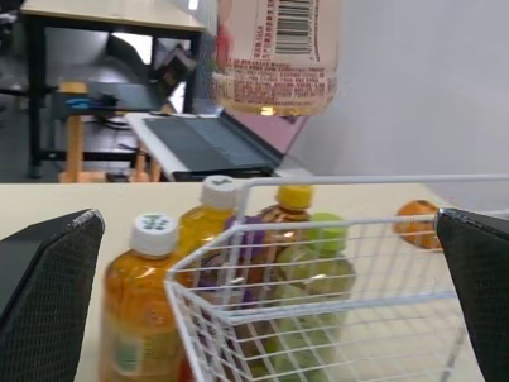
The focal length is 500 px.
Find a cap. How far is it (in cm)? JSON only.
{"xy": [154, 233], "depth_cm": 31.7}
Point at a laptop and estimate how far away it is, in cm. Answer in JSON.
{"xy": [234, 144], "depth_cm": 131.7}
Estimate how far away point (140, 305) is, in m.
0.321
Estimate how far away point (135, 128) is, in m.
1.314
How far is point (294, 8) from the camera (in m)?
0.188
